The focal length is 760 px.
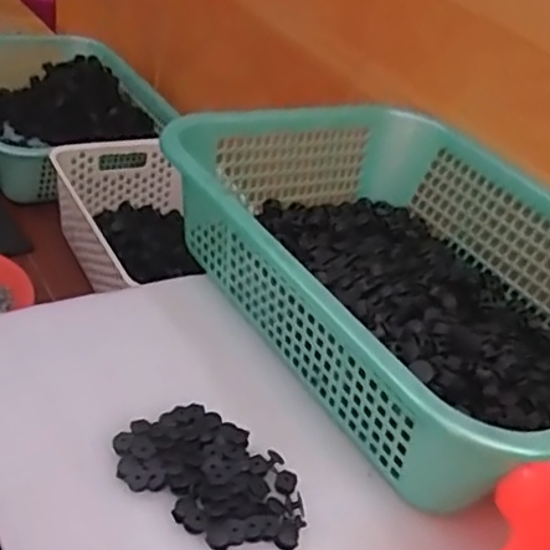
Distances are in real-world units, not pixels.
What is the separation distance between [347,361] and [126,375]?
0.14 m

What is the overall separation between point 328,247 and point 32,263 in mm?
464

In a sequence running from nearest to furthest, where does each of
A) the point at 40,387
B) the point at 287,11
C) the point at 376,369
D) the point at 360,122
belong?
the point at 376,369
the point at 40,387
the point at 360,122
the point at 287,11

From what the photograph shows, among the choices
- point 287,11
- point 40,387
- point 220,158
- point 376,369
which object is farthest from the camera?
point 287,11

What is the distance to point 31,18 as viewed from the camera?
1.42 m

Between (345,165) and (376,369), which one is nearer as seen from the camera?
(376,369)

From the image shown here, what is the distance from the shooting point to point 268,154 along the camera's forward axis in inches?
26.61

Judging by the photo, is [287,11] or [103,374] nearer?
[103,374]

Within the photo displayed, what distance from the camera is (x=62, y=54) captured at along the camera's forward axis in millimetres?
1257

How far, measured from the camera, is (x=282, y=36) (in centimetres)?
181.5

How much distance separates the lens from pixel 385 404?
43.7 cm

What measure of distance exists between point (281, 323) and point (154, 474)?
5.67 inches

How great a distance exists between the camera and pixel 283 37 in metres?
1.81

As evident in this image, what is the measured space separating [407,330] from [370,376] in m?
0.12

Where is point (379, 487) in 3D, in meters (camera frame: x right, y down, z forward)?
(0.065, 0.134, 0.469)

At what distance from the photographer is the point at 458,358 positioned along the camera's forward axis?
53.4 cm

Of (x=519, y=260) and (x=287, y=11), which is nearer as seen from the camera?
(x=519, y=260)

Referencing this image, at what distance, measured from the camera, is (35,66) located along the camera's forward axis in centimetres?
125.3

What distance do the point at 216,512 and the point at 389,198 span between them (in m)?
0.42

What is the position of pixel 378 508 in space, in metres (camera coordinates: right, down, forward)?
(0.063, 0.143, 0.456)

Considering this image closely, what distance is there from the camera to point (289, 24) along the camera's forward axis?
5.797ft

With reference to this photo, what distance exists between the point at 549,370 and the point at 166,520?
31.6cm

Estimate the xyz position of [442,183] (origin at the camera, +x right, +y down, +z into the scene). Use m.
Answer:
(0.156, -0.084, 0.728)
